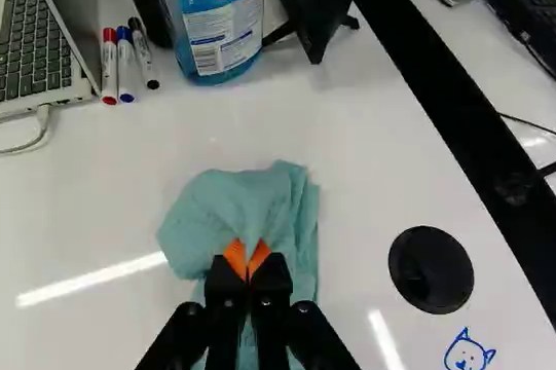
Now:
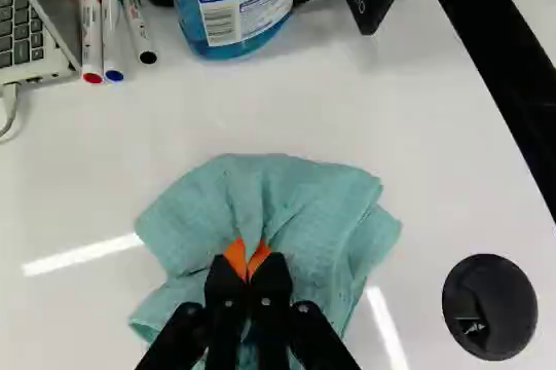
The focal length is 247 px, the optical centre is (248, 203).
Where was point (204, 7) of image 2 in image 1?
[194, 48]
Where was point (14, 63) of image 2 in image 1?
[47, 89]
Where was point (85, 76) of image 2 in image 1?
[104, 99]
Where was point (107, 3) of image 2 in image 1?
[121, 45]
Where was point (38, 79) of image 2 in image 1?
[66, 101]
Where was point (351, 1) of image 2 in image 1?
[303, 41]
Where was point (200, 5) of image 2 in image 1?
[192, 46]
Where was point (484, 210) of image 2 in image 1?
[419, 192]
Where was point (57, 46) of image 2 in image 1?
[83, 76]
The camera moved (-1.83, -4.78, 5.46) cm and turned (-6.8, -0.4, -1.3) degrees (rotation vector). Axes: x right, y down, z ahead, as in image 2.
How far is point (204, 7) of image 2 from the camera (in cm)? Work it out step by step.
In image 1: (194, 48)
Lens distortion: small
With the camera's turn undone = (194, 48) rotated by (6.8, 0.4, 1.3) degrees = (195, 3)
Shift in x = 195 - 204 = -9 px, too small to triangulate
Depth: about 19.4 cm
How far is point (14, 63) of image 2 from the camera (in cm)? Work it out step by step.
In image 1: (47, 89)
Lens distortion: too large to triangulate
Depth: about 23.9 cm
